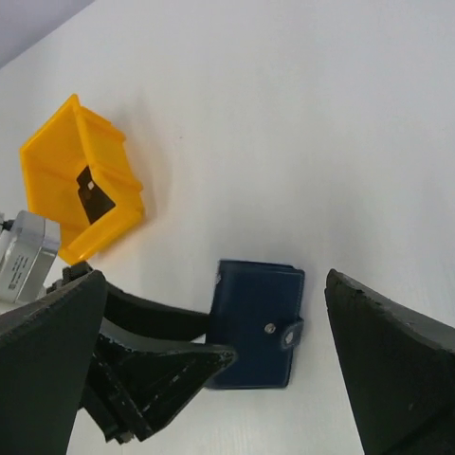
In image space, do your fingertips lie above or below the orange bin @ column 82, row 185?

The fingertips appear below the orange bin @ column 82, row 185 in the 2D image.

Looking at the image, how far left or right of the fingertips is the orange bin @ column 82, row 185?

To line the gripper up with the orange bin, it needs to move 19.5 centimetres left.

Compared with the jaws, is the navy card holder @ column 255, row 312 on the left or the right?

In the photo, the navy card holder is found to the right of the gripper.

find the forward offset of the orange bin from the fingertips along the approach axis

The gripper's remaining advance to be level with the orange bin is 30.5 centimetres.

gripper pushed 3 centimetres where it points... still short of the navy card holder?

yes

